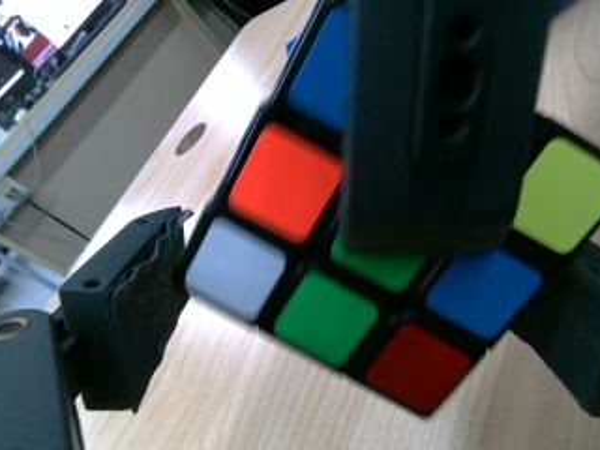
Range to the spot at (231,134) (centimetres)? Its depth is about 40.1 cm.
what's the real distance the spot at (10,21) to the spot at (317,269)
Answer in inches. Looks like 72.3 in.
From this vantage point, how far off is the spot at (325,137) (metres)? About 0.066 m.
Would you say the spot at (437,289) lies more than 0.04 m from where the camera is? Yep
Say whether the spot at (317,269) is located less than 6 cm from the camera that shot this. Nope
